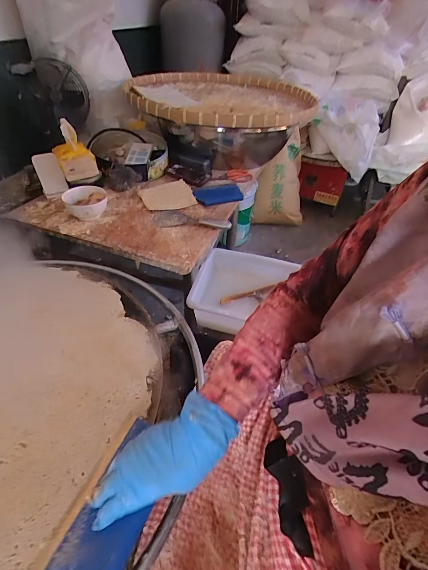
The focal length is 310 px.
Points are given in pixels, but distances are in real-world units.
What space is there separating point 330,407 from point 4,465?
0.436m

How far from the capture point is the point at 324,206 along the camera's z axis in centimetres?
194.0

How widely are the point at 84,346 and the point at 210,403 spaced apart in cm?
30.9

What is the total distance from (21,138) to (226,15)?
3.950ft

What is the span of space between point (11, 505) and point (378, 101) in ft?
6.535

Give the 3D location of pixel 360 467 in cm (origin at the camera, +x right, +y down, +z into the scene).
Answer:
(8.9, 11.1, 18.9)

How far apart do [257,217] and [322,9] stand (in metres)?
0.987

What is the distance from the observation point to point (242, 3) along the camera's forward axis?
5.221 feet

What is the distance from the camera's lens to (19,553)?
34.4 cm

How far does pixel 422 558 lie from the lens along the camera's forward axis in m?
0.182

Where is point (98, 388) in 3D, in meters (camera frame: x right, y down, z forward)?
(-0.181, 0.163, 0.489)

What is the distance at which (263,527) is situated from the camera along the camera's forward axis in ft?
1.298

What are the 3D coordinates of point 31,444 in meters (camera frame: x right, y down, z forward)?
(-0.249, 0.218, 0.428)

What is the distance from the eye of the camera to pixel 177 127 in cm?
110.5

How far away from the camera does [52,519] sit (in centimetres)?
36.7

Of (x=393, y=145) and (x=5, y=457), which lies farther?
(x=393, y=145)

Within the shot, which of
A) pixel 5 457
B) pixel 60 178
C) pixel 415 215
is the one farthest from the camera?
pixel 60 178

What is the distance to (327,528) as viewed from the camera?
0.275 m

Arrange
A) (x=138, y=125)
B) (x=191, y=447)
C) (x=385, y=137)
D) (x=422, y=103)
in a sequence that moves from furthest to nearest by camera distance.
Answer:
(x=385, y=137)
(x=422, y=103)
(x=138, y=125)
(x=191, y=447)

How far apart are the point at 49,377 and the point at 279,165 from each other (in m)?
1.485

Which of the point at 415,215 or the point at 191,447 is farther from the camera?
the point at 191,447

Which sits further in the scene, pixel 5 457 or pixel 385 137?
pixel 385 137

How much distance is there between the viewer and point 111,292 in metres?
0.646
